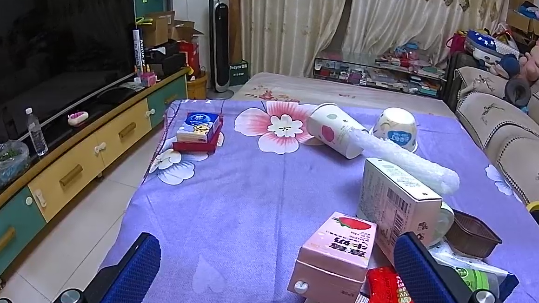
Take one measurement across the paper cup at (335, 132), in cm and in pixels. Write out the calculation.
True span ~ 5.7 cm
Endpoints: (328, 145), (348, 114)
Apparent span = sqrt((348 - 328)**2 + (145 - 114)**2) = 37 px
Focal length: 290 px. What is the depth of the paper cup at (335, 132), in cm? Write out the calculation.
Distance from the camera = focal length * true span / apparent span = 290 * 5.7 / 37 = 44.7 cm
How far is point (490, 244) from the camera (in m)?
0.236
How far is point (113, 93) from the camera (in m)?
1.592
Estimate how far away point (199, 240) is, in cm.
29.0
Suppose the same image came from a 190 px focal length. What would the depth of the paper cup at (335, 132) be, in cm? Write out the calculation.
Distance from the camera = focal length * true span / apparent span = 190 * 5.7 / 37 = 29.3 cm
